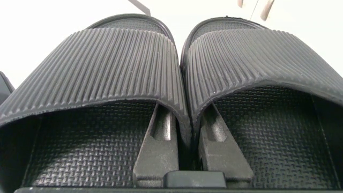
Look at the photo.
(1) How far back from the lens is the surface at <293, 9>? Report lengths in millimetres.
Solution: 383 mm
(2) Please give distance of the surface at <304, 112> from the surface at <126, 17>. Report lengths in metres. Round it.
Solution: 0.16 m
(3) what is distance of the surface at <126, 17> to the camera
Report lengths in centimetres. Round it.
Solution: 15 cm
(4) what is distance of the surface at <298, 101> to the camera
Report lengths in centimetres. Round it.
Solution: 12 cm
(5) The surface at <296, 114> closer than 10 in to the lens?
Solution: Yes
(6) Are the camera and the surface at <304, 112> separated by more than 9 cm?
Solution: Yes
